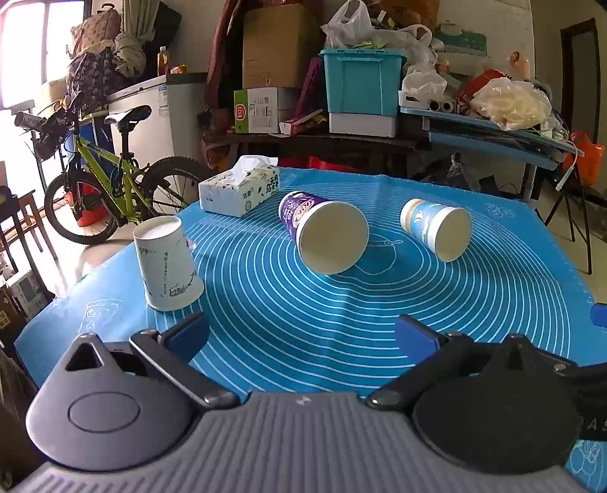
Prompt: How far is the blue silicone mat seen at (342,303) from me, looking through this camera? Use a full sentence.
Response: In this image, the depth of the blue silicone mat seen at (342,303) is roughly 272 millimetres.

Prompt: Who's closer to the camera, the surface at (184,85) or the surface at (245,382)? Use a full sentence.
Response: Of the surface at (184,85) and the surface at (245,382), the camera is closer to the surface at (245,382).

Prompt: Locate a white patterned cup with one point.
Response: (167,264)

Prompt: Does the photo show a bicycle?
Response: Yes.

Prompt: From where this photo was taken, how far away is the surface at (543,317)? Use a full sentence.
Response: Looking through the camera, the surface at (543,317) is about 226 millimetres away.

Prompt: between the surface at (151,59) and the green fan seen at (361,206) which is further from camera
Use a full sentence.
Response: I can't answer that: there isn't a green fan in the photo.

